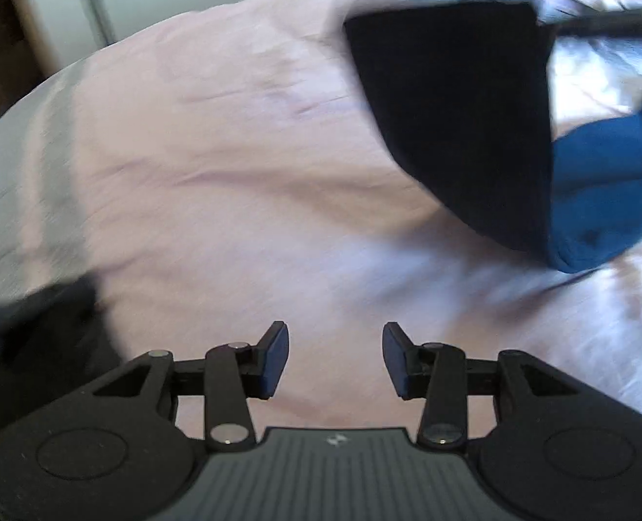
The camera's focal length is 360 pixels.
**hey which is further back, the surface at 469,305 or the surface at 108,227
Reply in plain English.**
That's the surface at 108,227.

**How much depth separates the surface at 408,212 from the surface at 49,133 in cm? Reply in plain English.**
Around 15.1 cm deeper.

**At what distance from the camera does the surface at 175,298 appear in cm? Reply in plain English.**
That's 30.3 cm.

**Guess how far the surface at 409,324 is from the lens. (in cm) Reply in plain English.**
Estimated at 26.8 cm.

